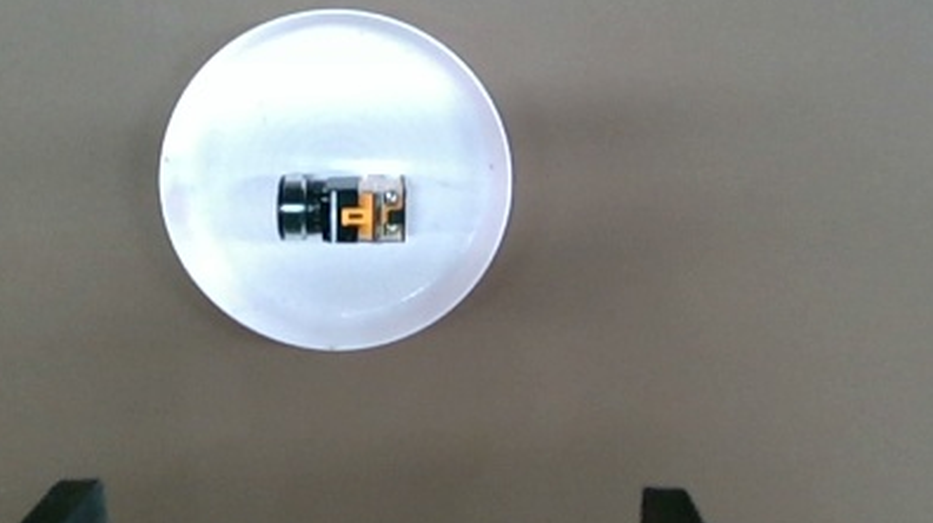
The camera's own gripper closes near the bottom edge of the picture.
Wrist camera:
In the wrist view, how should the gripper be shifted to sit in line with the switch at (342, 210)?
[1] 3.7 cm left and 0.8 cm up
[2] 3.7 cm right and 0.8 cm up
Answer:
[1] 3.7 cm left and 0.8 cm up
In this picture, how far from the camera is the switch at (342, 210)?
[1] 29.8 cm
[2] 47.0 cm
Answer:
[2] 47.0 cm
